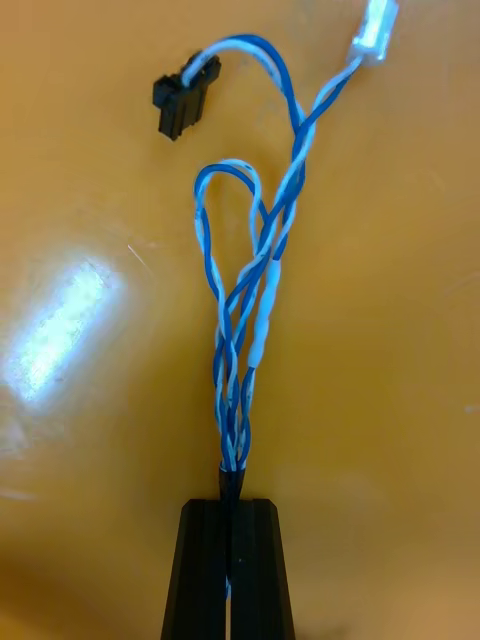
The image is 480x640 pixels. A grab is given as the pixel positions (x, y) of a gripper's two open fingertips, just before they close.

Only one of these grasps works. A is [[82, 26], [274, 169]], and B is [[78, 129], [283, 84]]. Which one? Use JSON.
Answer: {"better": "A", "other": "slips"}

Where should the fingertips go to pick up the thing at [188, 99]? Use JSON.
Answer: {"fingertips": [[108, 51], [254, 139]]}

